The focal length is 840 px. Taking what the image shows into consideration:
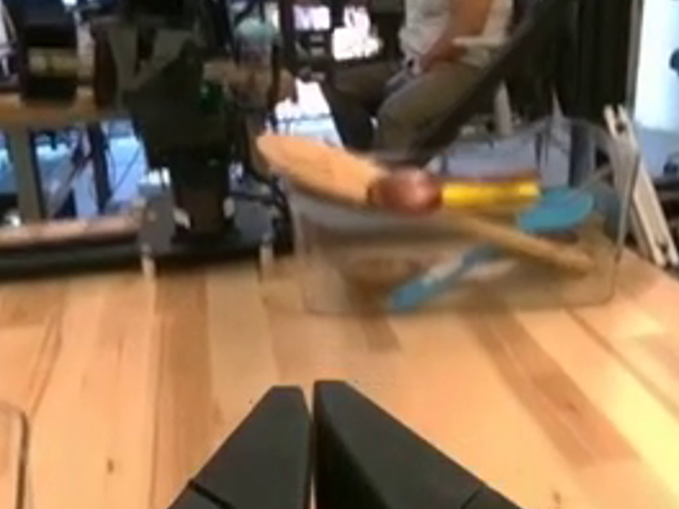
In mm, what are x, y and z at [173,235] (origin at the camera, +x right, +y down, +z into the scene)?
(-155, -18, 763)

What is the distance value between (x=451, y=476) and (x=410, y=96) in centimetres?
278.5

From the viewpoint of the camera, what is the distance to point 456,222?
2.009 ft

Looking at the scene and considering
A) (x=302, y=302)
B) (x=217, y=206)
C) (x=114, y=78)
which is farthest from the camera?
(x=217, y=206)

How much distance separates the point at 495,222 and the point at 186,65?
261 mm

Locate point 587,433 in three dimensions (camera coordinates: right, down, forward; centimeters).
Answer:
(13.4, 9.8, 47.1)

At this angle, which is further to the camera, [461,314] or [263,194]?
[263,194]

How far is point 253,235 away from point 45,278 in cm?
19.5

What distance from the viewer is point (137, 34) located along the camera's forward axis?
55.7 cm

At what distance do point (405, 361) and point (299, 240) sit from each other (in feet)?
0.46

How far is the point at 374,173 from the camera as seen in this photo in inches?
23.46

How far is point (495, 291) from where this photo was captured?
66.1cm

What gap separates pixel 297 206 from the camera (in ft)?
1.98

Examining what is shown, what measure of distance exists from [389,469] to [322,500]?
0.01m

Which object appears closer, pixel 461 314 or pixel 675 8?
pixel 461 314

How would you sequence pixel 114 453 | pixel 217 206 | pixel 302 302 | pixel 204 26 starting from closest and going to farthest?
pixel 114 453 < pixel 204 26 < pixel 302 302 < pixel 217 206

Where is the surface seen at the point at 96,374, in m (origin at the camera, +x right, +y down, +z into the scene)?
(-0.168, 0.082, 0.558)

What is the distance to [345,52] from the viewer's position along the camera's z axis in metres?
2.90

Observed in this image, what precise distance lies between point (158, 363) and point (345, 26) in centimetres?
248.1

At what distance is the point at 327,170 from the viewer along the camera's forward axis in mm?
581

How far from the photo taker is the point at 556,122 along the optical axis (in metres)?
0.76

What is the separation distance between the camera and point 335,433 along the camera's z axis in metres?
0.09

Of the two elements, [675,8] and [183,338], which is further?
[675,8]
